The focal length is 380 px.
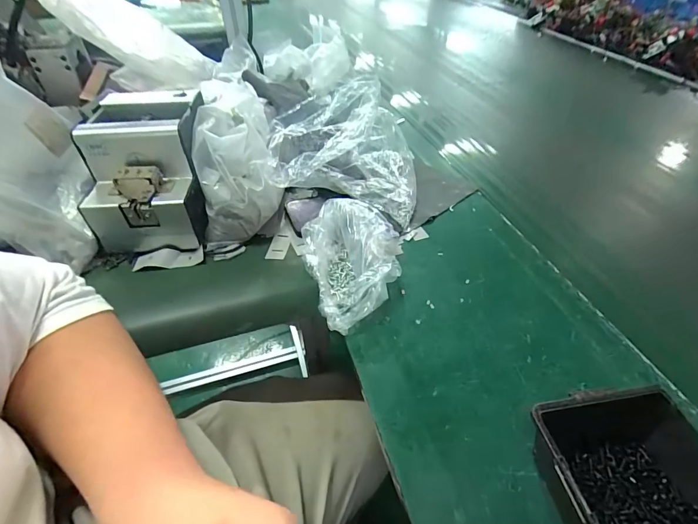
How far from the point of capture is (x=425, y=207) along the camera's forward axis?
0.572 meters

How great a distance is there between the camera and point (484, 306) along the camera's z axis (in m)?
0.443

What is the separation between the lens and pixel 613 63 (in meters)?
1.128

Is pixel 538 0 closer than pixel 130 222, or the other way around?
pixel 130 222

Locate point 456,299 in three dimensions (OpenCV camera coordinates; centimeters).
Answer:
(12.8, 4.4, 45.2)

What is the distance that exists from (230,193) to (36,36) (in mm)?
407

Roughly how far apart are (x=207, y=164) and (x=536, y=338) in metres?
0.436

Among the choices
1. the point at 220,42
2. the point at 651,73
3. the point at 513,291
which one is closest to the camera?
the point at 513,291

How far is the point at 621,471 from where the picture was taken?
11.99 inches

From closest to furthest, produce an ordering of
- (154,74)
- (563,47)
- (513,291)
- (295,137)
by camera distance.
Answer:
1. (513,291)
2. (295,137)
3. (154,74)
4. (563,47)

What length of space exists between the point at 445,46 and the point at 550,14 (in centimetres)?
57.3

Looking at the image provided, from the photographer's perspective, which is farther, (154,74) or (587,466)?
(154,74)

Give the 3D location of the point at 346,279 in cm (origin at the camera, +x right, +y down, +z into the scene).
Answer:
(-0.3, 2.1, 46.6)

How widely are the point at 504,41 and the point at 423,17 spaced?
1125 millimetres

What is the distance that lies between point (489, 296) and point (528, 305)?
0.140 feet

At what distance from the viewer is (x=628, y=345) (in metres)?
0.400

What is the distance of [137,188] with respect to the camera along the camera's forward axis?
45.3cm

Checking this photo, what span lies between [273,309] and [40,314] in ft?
0.701

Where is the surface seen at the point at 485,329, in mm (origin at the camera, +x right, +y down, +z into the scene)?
(150, 75, 418)

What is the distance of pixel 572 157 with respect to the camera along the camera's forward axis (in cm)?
129.3

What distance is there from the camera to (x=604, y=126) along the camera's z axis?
1.186 meters

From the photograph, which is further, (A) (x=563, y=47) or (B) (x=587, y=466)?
(A) (x=563, y=47)

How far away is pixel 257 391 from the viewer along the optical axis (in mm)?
549
